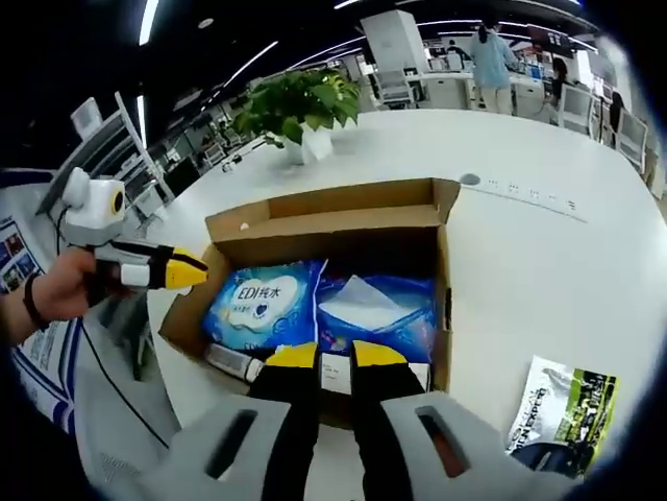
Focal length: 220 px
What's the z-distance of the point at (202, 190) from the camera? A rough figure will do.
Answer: The camera is 38 inches from the point at (202, 190).
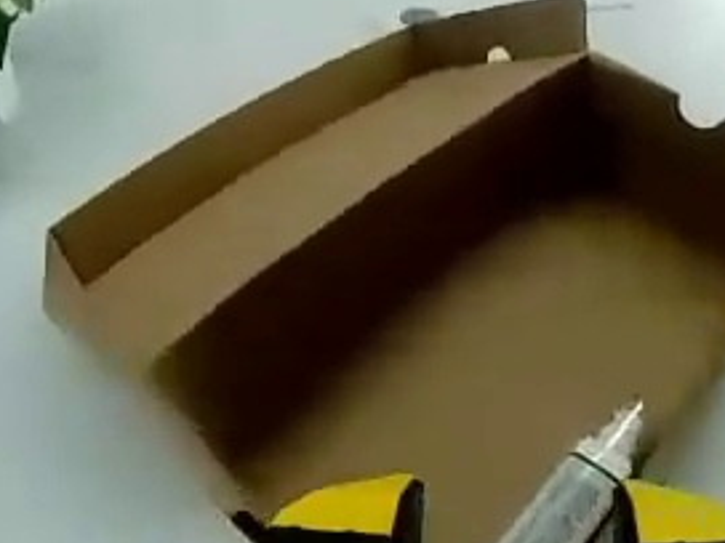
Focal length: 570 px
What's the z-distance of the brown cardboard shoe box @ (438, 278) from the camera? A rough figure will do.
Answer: The camera is 12 inches from the brown cardboard shoe box @ (438, 278).
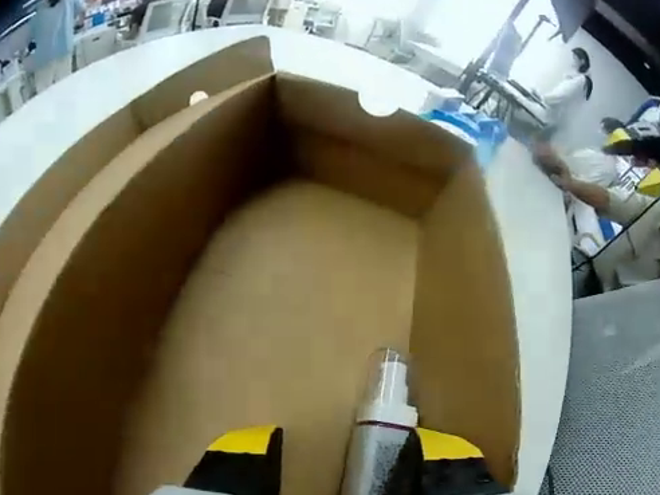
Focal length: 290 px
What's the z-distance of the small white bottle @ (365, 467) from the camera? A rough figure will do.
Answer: The camera is 4 inches from the small white bottle @ (365, 467).
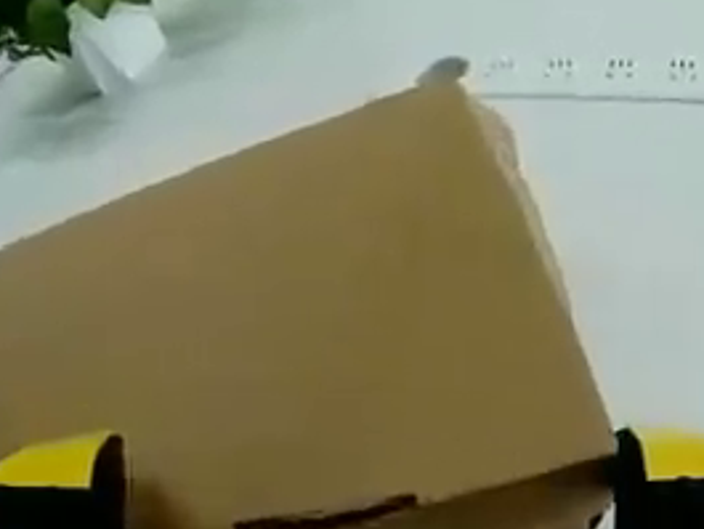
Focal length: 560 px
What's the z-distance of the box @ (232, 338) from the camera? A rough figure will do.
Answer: The camera is 6 inches from the box @ (232, 338).
